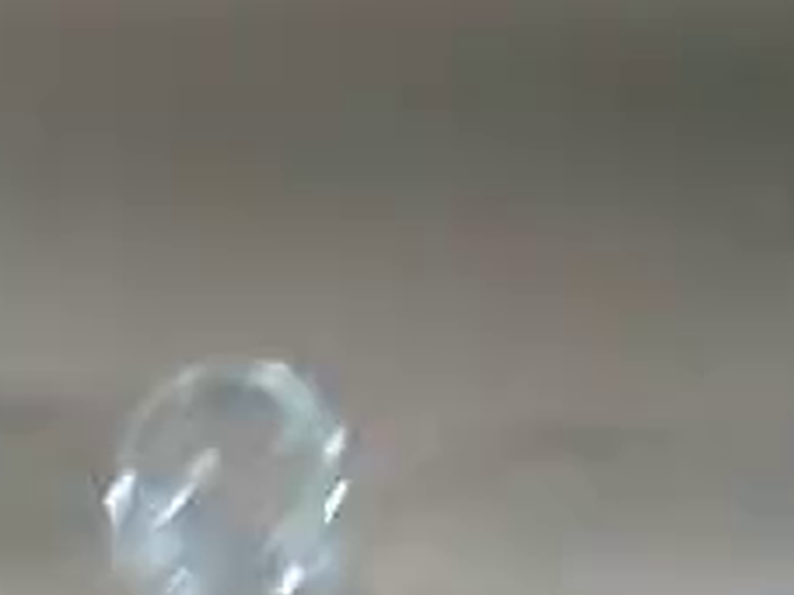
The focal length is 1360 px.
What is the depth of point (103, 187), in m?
0.239
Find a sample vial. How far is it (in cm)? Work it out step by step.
Position in the image: (229, 554)
Edges: (111, 562), (348, 557)
Size in pixels = √((348 - 111)² + (562 - 557)²) = 237 px
True size ≈ 3.6 cm
Distance = focal length · true size / size in pixels = 1360 · 3.6 / 237 = 20.7 cm
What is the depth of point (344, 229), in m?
0.234
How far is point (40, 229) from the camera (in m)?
0.235
